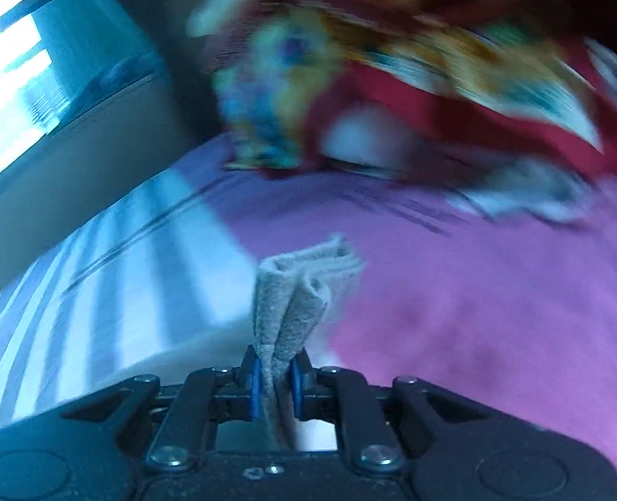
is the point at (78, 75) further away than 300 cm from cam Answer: No.
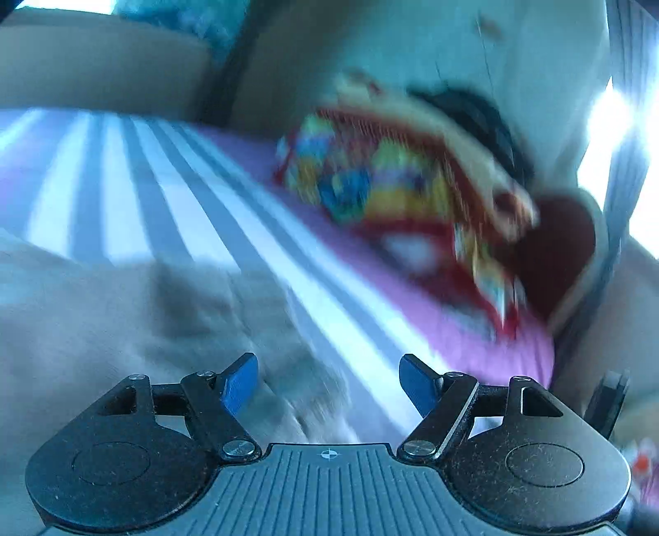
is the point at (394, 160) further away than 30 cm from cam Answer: Yes.
